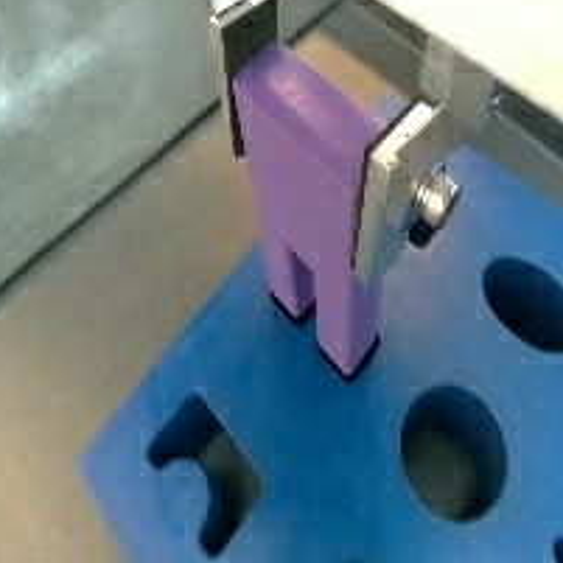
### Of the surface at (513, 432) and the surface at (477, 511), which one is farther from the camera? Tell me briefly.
Probably the surface at (477, 511).

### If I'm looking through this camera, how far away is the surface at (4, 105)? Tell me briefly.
Looks like 30.2 cm.

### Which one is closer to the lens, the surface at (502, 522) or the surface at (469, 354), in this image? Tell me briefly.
The surface at (502, 522).

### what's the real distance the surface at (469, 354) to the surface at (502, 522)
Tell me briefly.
About 5.3 cm.

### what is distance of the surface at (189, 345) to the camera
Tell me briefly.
I'd estimate 21.8 cm.

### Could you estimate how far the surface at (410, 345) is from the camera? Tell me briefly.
20.0 cm.

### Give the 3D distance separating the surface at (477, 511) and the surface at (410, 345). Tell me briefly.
roughly 7.0 cm

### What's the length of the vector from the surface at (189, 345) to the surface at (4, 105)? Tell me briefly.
approx 20.5 cm

